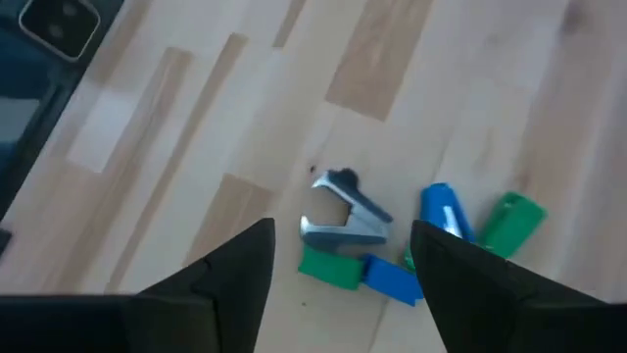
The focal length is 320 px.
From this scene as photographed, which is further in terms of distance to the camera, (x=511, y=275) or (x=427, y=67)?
(x=427, y=67)

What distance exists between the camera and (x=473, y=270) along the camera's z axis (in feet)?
0.229

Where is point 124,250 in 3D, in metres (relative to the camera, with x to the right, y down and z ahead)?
(-0.132, 0.051, 0.220)

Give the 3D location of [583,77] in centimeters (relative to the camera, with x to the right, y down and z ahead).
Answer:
(18.2, -6.7, 21.4)

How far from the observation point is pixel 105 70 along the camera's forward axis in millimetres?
248

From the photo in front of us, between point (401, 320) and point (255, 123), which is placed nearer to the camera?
point (401, 320)

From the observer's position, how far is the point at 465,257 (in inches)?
2.96

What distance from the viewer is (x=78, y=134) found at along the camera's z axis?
0.787 ft

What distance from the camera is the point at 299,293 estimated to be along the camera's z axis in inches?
8.06

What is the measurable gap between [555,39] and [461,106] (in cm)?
8.3

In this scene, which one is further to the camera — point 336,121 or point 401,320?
point 336,121

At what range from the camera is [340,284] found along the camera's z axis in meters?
0.184

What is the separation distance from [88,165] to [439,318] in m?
0.254

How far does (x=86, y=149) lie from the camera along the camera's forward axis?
23.7cm

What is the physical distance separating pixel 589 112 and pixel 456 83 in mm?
87

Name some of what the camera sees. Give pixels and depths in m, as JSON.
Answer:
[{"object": "green mini stapler", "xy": [510, 221], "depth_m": 0.181}, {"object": "silver staple remover", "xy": [364, 226], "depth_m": 0.196}, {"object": "blue mini stapler", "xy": [443, 212], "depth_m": 0.191}]

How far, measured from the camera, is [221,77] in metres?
0.238

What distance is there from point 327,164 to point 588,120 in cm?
17.4
